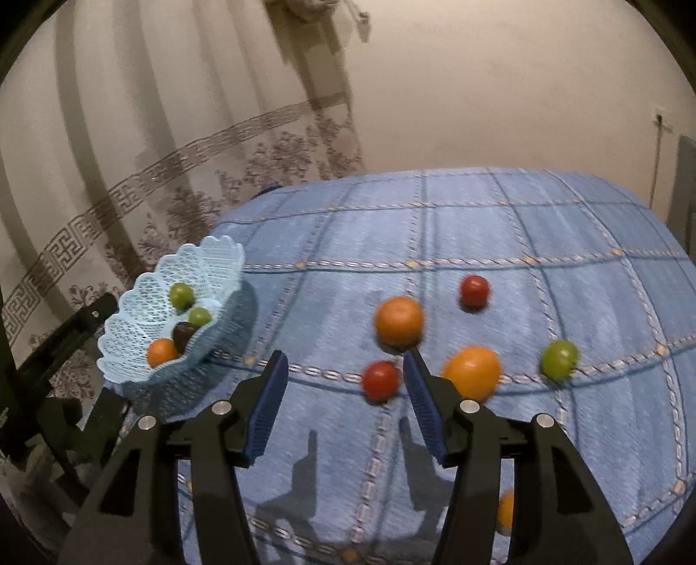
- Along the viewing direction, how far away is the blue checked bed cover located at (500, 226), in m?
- About 0.278 metres.
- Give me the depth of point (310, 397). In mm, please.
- Somewhere near 188 millimetres.
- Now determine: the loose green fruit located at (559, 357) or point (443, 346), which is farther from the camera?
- Point (443, 346).
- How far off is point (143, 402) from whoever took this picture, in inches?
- I'd estimate 8.1 inches.
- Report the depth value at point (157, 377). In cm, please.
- 17.0 centimetres, roughly.
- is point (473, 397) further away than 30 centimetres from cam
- No.
